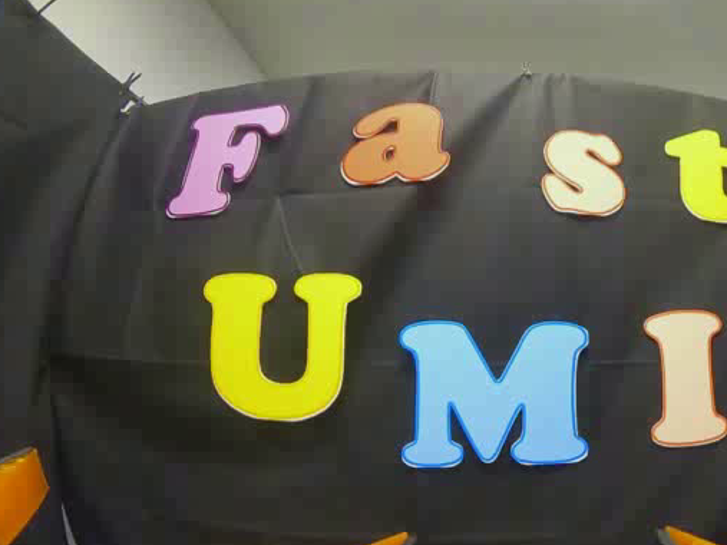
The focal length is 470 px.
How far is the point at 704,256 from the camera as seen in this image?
2.600ft

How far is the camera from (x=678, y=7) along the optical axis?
4.677 feet

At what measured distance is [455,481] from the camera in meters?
0.748

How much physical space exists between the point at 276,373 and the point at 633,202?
834 mm

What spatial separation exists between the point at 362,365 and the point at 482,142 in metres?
0.584

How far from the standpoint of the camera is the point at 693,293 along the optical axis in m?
0.767

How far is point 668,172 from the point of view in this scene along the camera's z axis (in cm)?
87.9

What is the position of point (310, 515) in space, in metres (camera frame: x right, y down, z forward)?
(-0.138, 0.502, 0.774)

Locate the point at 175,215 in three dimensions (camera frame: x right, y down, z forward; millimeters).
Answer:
(-443, -157, 999)

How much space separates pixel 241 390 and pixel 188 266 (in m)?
0.318

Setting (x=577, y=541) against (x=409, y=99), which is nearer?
(x=577, y=541)

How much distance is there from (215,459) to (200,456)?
3.8 centimetres

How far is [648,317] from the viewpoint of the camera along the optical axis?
76.6 cm

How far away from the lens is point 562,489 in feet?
2.288

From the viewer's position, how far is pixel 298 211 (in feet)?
3.127

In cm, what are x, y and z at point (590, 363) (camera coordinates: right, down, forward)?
(41.6, 18.9, 76.7)

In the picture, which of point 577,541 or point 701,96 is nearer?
point 577,541

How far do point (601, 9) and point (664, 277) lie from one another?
5.546 ft

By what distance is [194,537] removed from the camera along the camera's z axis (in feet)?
2.640

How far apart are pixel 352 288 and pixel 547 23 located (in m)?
1.864

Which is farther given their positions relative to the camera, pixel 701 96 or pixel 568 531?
pixel 701 96
